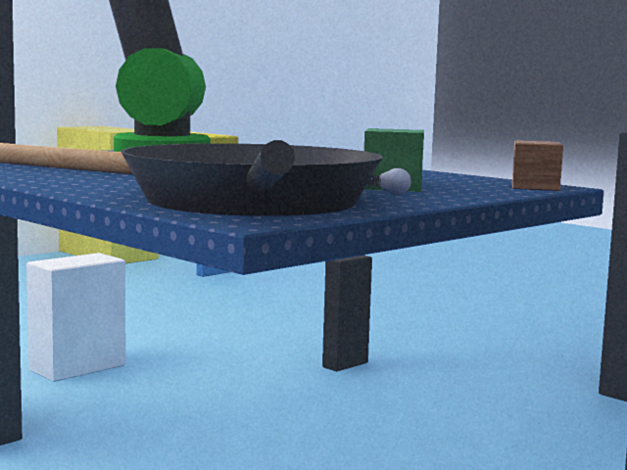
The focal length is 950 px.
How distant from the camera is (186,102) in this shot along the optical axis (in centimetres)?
120.2

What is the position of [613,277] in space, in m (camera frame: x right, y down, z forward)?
(0.787, 0.112, 2.512)

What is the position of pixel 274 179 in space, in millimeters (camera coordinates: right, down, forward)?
(-26, -37, 632)

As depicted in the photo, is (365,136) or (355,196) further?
(365,136)

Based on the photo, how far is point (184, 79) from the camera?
3.928 ft

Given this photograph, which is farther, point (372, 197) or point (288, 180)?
point (372, 197)

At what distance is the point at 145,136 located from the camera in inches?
47.80

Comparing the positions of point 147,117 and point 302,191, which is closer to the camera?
point 302,191

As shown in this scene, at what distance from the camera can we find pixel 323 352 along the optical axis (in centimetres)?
271.9

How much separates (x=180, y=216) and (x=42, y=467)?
1387 mm

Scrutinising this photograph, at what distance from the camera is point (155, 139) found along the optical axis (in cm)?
120.2

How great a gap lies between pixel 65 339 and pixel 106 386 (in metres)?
0.171

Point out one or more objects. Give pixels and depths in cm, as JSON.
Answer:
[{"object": "pan", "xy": [244, 189], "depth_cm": 77.0}, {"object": "block", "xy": [537, 165], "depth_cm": 103.3}, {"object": "hammer", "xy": [20, 155], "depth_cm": 113.5}, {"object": "bulb", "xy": [392, 181], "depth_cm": 94.5}]

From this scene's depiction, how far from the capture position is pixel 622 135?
2457 millimetres

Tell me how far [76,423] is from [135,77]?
126.4 cm

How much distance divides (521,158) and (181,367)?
181.8cm

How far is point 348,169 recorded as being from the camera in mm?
796

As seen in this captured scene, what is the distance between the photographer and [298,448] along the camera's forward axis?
6.979 feet
